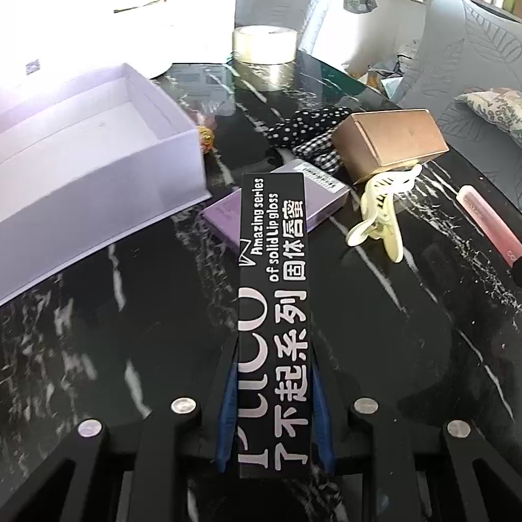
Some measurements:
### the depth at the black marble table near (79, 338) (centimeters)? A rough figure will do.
about 15 centimeters

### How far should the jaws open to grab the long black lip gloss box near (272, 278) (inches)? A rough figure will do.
about 1 inch

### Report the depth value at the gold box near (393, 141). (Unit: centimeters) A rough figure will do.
about 20 centimeters

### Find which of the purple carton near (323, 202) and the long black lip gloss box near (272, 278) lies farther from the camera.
the purple carton

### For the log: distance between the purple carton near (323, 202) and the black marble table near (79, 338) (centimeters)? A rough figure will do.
about 17 centimeters

